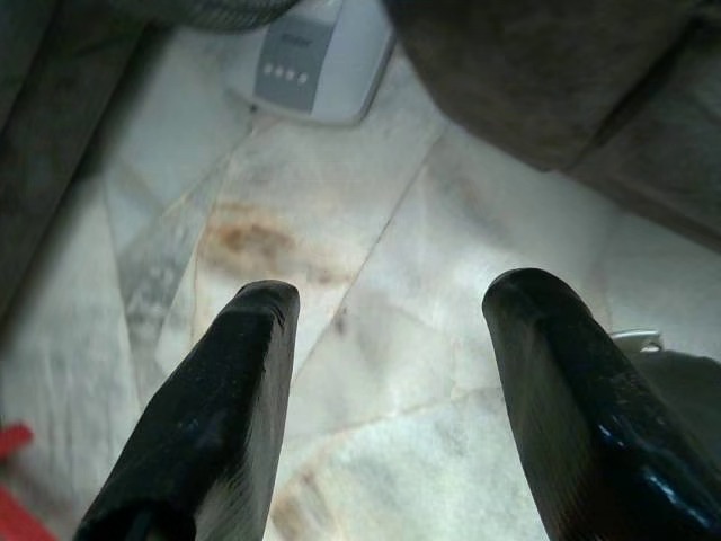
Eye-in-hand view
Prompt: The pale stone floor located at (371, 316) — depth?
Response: 635 millimeters

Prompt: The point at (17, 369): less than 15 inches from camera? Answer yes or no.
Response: no

